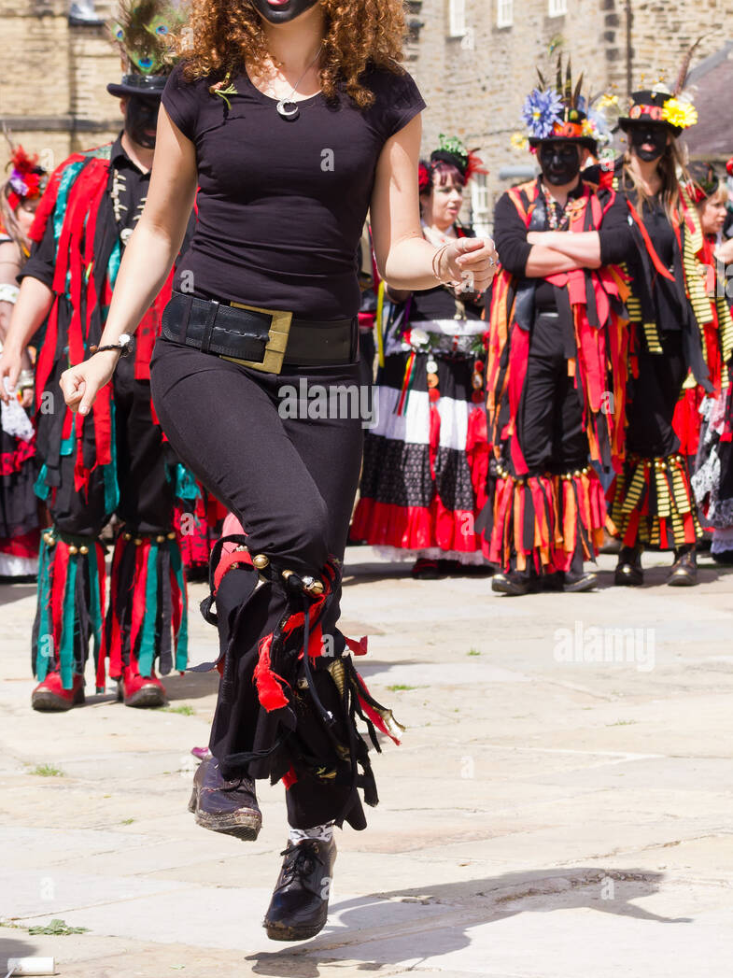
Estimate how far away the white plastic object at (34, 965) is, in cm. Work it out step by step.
Edge pixels: (7, 966), (55, 966)
Physical size ≈ 9.1 cm
Size in pixels = 55 − 7 = 48 px
Focal length ≈ 1980 px
Depth = focal length × physical size / size in pixels = 1980 × 9.1 / 48 = 375.4 cm
